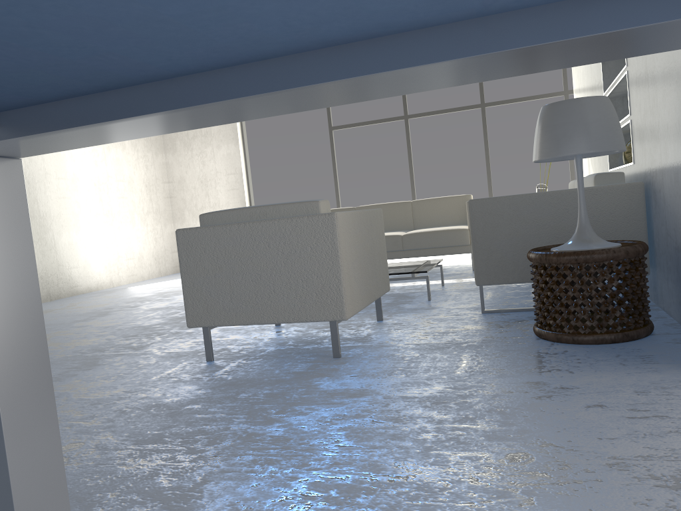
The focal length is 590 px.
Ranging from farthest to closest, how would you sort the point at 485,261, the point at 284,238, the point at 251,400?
the point at 485,261, the point at 284,238, the point at 251,400

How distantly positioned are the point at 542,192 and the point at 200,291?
1678 millimetres

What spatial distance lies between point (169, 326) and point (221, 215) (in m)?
1.41

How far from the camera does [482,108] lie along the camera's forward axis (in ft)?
23.8

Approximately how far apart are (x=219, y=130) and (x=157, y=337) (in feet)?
17.4

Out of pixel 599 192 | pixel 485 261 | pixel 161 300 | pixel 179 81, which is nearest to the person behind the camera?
pixel 179 81

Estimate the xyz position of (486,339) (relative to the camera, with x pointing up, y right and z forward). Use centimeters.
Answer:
(-35, 61, 248)

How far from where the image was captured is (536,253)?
234cm

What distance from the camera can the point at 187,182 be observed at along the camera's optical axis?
838 cm

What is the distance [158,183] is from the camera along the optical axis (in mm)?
8268

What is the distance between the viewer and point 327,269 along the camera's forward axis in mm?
2378

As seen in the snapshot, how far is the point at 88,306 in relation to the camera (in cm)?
536

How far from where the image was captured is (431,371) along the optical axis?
6.81 feet

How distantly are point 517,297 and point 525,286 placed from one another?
44 centimetres

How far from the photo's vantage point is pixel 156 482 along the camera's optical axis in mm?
1384

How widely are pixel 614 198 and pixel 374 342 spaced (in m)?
1.32

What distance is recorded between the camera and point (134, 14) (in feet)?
1.55

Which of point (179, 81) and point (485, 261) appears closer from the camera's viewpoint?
point (179, 81)

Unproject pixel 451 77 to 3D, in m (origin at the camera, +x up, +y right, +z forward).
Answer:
(0.20, 0.12, 0.66)

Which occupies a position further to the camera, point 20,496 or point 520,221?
point 520,221

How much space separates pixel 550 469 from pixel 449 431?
12.4 inches

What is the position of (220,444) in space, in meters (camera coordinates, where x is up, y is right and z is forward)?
(-0.51, -0.32, 1.58)

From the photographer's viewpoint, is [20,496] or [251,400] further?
[251,400]
